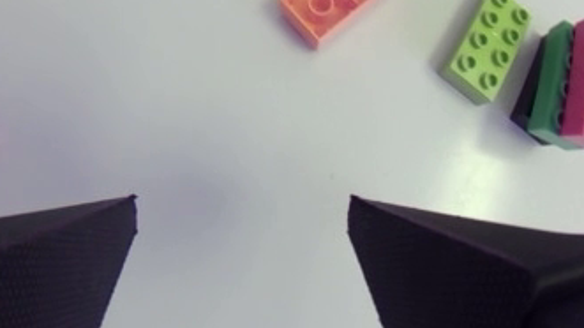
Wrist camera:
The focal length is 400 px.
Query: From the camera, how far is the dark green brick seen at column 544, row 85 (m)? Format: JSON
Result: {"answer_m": 0.186}
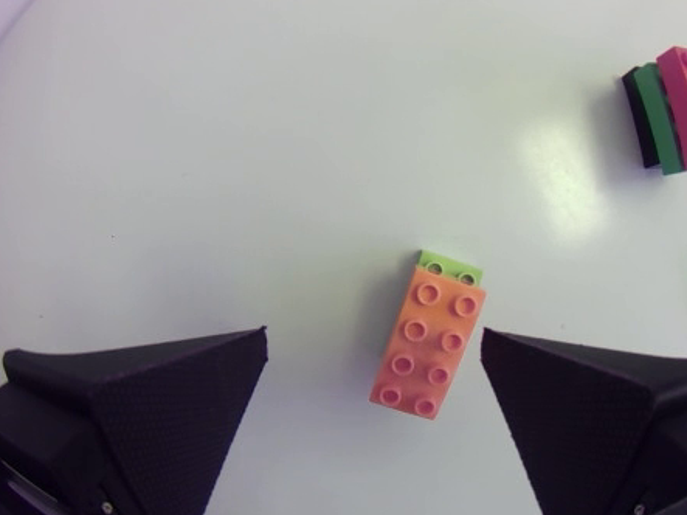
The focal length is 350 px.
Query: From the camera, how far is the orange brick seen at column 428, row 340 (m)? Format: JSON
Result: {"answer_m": 0.140}
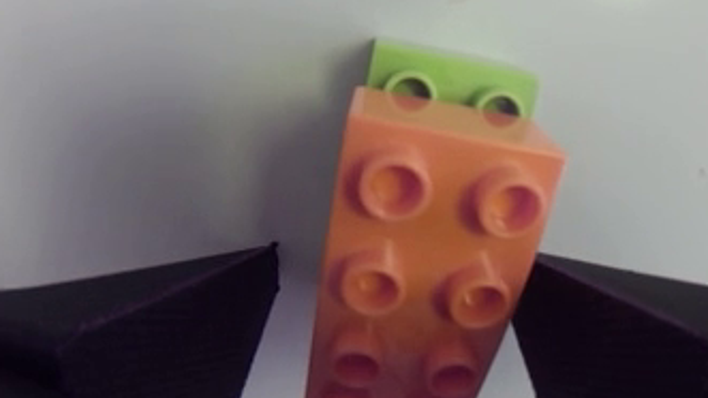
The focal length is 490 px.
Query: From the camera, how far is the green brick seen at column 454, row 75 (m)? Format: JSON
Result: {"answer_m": 0.099}
